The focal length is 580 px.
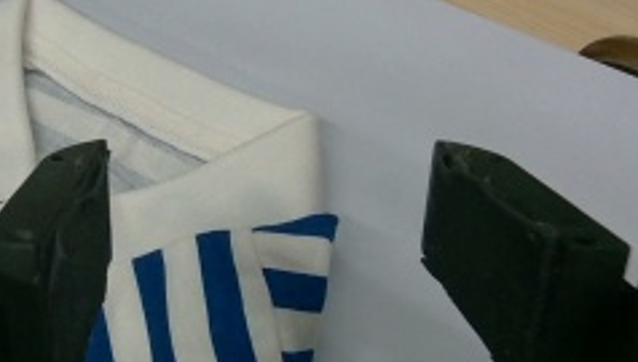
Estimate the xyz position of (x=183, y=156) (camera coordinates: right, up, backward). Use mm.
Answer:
(-42, 7, -175)

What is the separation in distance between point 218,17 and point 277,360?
121 millimetres

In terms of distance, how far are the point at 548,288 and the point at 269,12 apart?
6.07 inches

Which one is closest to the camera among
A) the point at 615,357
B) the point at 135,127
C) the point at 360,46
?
the point at 615,357

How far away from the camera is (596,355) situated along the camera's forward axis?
79mm

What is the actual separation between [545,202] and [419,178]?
0.334ft

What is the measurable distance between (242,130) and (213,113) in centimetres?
1.1

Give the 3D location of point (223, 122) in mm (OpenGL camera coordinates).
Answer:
(-30, 18, -178)

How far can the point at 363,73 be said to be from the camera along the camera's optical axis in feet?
0.648

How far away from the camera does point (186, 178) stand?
165 millimetres

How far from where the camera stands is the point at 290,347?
5.60 inches

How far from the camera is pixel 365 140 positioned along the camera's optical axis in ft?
0.617

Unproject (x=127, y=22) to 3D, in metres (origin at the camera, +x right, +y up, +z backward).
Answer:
(-0.068, 0.057, -0.198)

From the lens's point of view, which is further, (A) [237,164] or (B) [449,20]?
(B) [449,20]

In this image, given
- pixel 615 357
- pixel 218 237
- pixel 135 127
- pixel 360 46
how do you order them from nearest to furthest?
pixel 615 357, pixel 218 237, pixel 135 127, pixel 360 46

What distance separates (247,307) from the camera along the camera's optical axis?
143 millimetres

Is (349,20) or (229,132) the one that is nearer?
(229,132)

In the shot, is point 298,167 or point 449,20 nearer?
point 298,167

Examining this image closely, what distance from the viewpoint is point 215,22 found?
20.1cm

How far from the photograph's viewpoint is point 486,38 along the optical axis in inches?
8.12

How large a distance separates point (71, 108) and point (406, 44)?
0.375 feet

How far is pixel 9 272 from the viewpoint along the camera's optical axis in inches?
2.43

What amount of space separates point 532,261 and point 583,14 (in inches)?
7.76
